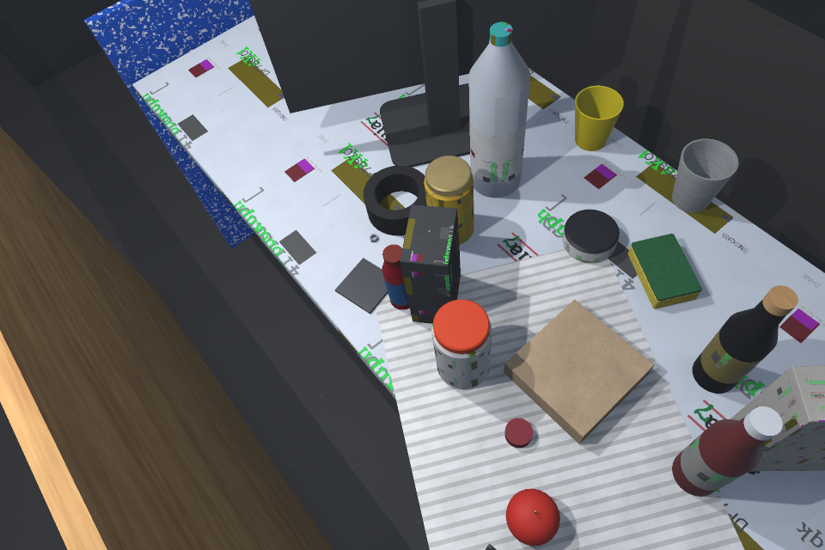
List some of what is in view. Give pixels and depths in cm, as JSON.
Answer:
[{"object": "can", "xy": [590, 235], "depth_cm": 96.8}]

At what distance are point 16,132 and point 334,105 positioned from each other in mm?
1598

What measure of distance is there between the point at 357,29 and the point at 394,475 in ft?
3.30

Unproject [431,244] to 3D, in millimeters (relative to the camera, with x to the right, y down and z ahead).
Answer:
(26, -40, 813)

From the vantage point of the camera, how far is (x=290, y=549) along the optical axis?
36.98 inches

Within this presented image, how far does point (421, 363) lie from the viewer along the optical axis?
0.93 m

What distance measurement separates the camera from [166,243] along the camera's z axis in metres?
1.88

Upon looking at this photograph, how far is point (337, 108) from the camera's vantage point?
3.970 feet

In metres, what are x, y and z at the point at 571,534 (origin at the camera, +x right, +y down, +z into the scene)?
(0.203, 0.332, 0.788)

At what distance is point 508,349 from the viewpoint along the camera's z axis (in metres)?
0.92

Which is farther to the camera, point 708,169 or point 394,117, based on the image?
point 394,117

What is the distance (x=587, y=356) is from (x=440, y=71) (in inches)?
20.19

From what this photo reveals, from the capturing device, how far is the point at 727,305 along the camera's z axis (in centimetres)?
92.6

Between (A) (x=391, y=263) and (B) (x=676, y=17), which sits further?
(B) (x=676, y=17)

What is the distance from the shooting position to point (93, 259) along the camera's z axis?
1.12 metres

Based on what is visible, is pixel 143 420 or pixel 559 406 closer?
pixel 143 420

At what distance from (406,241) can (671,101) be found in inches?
26.66

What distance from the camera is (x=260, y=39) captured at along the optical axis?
133.8 centimetres
